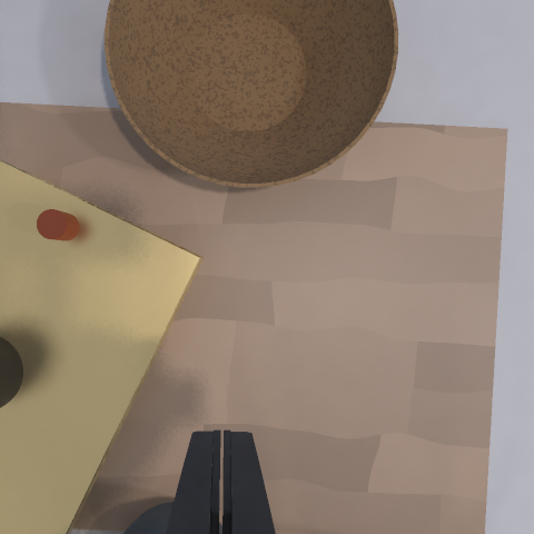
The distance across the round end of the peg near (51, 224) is 14 millimetres.
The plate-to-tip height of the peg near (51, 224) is 27 millimetres.
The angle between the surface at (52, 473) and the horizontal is 0°.
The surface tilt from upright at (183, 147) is 31°.
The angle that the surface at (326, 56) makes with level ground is 50°.
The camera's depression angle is 86°.
